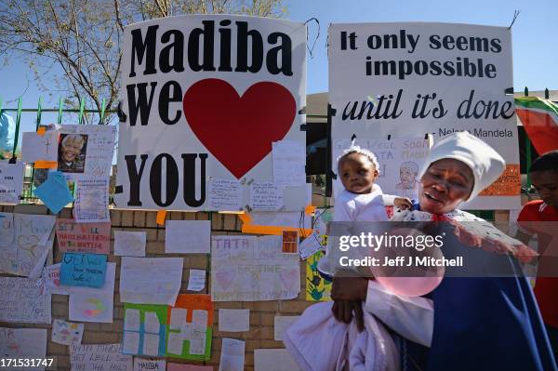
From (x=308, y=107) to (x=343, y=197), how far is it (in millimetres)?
2243

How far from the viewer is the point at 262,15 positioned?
10474mm

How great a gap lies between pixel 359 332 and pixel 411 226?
426mm

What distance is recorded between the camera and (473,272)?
111 cm

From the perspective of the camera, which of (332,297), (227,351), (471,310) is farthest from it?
(227,351)

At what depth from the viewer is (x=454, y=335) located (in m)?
1.07

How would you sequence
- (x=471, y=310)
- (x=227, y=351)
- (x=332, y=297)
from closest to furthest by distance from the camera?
(x=471, y=310), (x=332, y=297), (x=227, y=351)

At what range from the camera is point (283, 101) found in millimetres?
3065

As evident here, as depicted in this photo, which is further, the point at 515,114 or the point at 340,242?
the point at 515,114

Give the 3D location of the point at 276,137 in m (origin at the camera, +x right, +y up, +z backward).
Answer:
(-0.02, 0.43, -3.03)

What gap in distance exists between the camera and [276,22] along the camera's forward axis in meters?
3.15

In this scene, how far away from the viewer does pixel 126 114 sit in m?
3.15

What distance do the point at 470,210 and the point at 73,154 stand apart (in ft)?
12.3

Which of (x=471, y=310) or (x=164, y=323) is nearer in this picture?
(x=471, y=310)

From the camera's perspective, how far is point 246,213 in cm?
301

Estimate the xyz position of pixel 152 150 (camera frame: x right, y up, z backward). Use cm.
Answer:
(-114, 32, -304)

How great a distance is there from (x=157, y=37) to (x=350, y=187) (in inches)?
94.1

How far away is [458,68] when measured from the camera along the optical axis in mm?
3171

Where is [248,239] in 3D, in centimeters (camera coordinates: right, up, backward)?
(-27, -48, -301)

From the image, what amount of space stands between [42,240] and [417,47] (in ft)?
13.0

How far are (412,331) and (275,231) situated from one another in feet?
6.34

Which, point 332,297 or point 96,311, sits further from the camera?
point 96,311

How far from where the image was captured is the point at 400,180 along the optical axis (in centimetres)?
304
